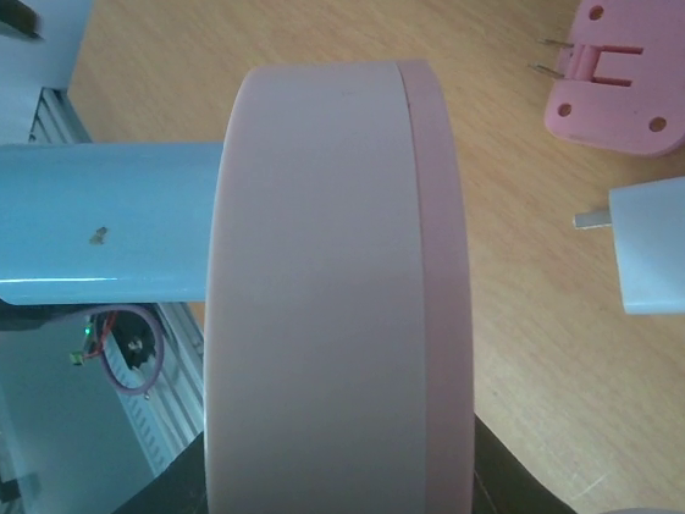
Find the distance between the point at [219, 194] and the camera. [metres]
Answer: 0.062
From this vantage point, how far off is the point at [246, 154] (metres)?
Answer: 0.065
camera to the point at [591, 126] distance pls
[metres]
Answer: 0.195
What is the direct line distance between the point at [246, 154] and the point at [515, 184] (metres)?
Answer: 0.195
Please compare the point at [215, 462] and the point at [137, 443] and say which is nearer to the camera.
Answer: point at [215, 462]
Give the depth of the point at [674, 414] relative to the camera. [metres]
Answer: 0.194
How far off is the point at [515, 184] from whoever took this picture (metres)?
Answer: 0.232
